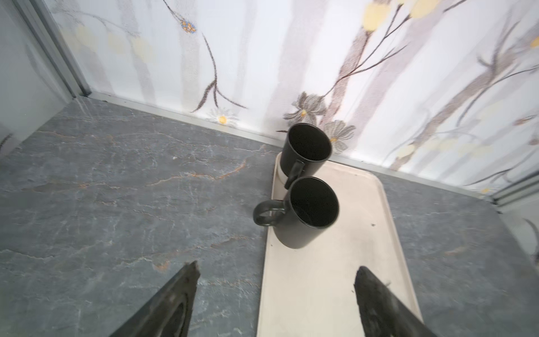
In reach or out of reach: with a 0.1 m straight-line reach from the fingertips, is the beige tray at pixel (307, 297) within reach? nope
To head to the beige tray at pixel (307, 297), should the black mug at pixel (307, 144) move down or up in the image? down
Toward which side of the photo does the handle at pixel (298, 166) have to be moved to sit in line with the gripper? left
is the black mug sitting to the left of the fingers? nope
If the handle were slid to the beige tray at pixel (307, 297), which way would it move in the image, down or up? down
